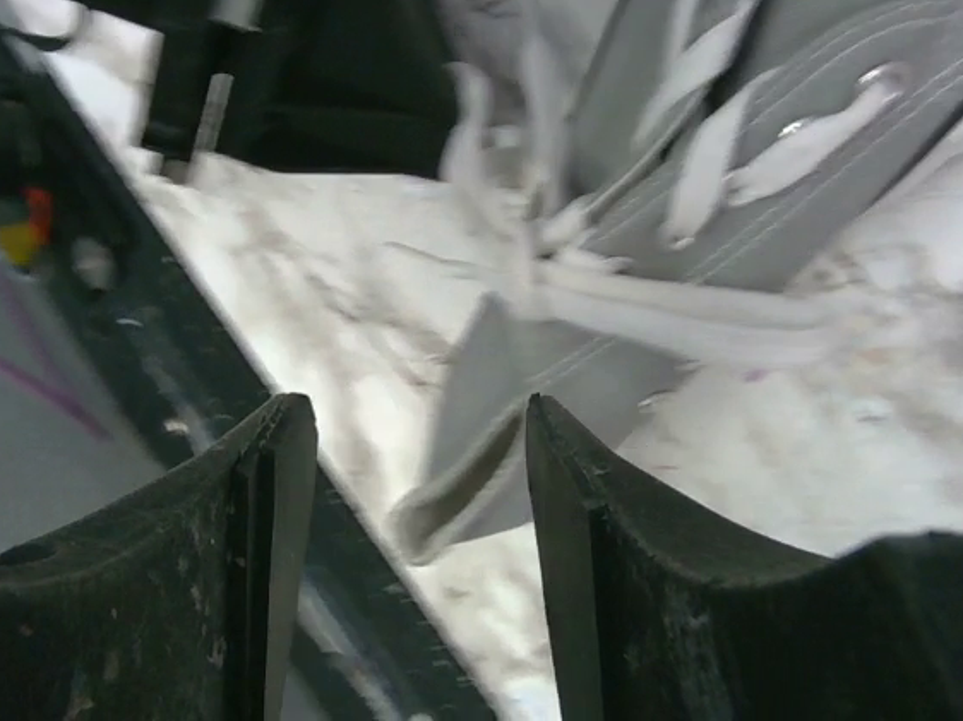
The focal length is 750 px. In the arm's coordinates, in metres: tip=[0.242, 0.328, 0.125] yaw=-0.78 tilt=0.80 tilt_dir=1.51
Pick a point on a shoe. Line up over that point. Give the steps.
Shoe: pixel (837, 35)
Where the gripper would land: (536, 338)
Gap right in the picture ≈ 0.058 m
Gap up in the picture ≈ 0.070 m
Picture right, in the arm's axes = (cos(yaw), sin(yaw)) = (cos(-0.78), sin(-0.78)) = (0.711, -0.703)
Picture up, in the arm's axes = (-sin(yaw), cos(yaw)) = (0.703, 0.711)
Move = gap right * picture right + gap up * picture up = 0.058 * (0.711, -0.703) + 0.070 * (0.703, 0.711) = (0.090, 0.009) m
Goal = tip + move = (0.242, 0.328) + (0.090, 0.009) = (0.332, 0.337) m
Length of the move = sqrt(0.090^2 + 0.009^2) = 0.090 m
Lined up before the move (within 0.02 m)? 0.090 >= 0.02, so no
